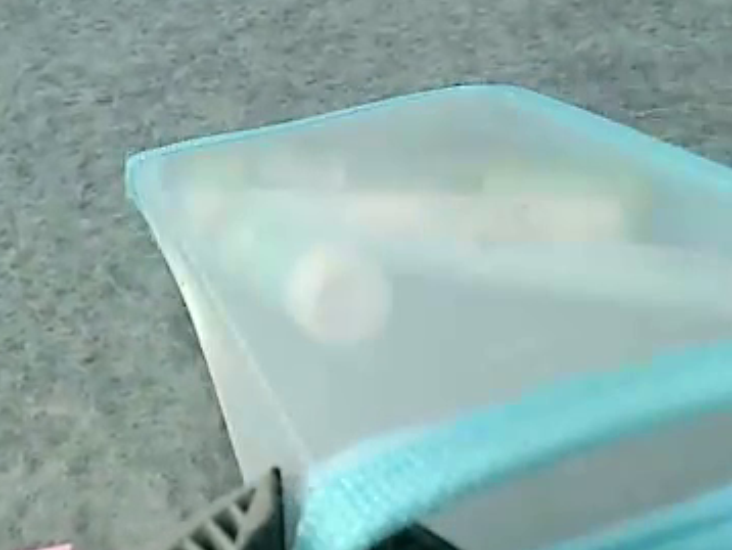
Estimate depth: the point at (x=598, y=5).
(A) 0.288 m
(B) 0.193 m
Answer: A
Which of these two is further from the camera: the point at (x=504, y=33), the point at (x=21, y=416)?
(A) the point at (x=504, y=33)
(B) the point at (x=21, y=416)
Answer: A
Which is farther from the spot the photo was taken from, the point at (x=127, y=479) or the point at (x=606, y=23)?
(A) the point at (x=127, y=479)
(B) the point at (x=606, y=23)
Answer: B
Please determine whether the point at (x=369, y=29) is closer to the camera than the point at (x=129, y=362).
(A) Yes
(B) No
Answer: B
